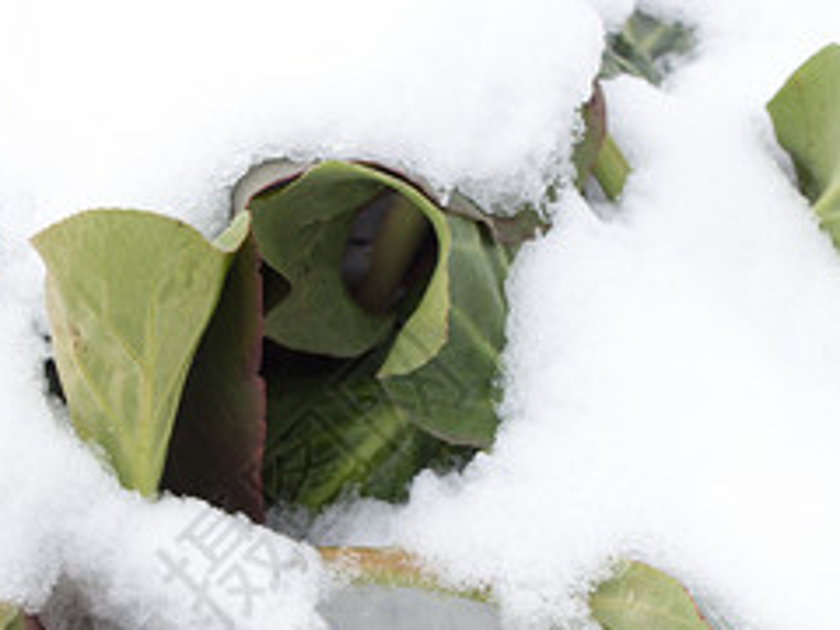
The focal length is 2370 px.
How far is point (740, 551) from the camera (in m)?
0.642
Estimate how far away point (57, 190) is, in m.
0.661
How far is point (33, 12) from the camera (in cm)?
72.6
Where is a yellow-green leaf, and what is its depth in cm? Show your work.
Pixel: (131, 327)
Endpoints: (124, 481), (138, 211)
Apparent size = sqrt((138 - 124)^2 + (481 - 211)^2) = 270 px
True size: about 6.8 cm
Depth = focal length * true size / apparent size = 2370 * 6.8 / 270 = 59.7 cm
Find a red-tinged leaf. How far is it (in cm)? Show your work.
Pixel: (225, 404)
Endpoints: (211, 502), (246, 243)
Apparent size = sqrt((246 - 211)^2 + (502 - 243)^2) = 261 px
True size: about 7.1 cm
Depth = focal length * true size / apparent size = 2370 * 7.1 / 261 = 64.5 cm
